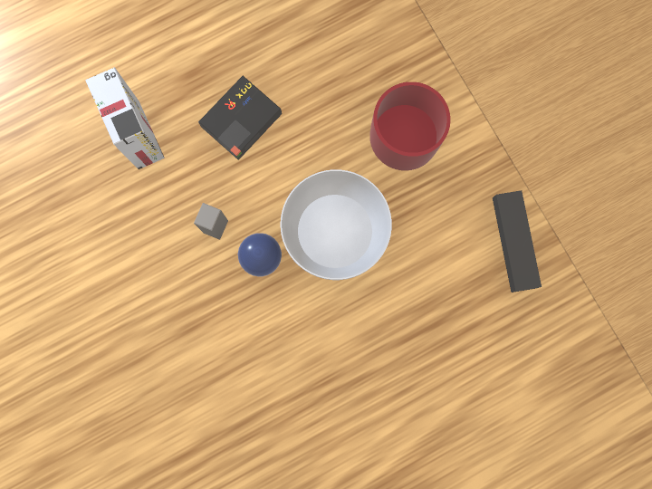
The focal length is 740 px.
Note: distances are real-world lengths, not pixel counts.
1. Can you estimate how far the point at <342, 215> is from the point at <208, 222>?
12.8 centimeters.
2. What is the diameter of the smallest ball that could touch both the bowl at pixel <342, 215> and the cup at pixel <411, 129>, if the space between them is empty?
3.2 centimeters.
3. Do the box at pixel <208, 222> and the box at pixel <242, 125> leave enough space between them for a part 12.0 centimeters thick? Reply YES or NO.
NO.
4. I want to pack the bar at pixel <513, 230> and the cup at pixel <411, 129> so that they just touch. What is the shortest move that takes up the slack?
6.8 centimeters.
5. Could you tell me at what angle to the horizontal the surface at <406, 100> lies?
89°.
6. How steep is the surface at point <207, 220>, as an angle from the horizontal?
0°.
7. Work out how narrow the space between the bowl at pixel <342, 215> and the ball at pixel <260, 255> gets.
0.7 centimeters.
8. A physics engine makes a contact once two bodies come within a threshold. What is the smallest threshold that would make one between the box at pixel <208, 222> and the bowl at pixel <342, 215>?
5.2 centimeters.
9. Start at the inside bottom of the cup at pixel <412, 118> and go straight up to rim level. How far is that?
5.3 centimeters.
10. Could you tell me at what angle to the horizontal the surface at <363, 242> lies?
0°.
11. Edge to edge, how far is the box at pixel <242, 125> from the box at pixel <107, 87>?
4.4 centimeters.
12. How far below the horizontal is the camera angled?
82°.
